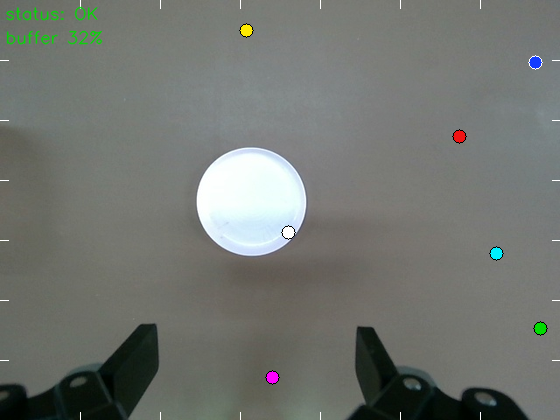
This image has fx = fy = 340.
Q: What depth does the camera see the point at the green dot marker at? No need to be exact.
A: It's roughly 65cm from the lens.
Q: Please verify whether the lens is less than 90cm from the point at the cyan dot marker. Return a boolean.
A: True
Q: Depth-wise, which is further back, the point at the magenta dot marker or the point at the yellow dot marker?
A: I'd go with the point at the magenta dot marker.
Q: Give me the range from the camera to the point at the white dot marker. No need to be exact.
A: Looks like 59cm.
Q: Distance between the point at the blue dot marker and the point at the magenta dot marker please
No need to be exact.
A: roughly 73cm
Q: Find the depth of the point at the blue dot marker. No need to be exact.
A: Somewhere near 57cm.
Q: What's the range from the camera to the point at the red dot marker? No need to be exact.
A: Somewhere near 58cm.
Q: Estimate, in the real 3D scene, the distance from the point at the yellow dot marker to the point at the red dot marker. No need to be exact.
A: Around 40cm, point to point.
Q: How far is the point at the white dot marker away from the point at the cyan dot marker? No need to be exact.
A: ~39cm
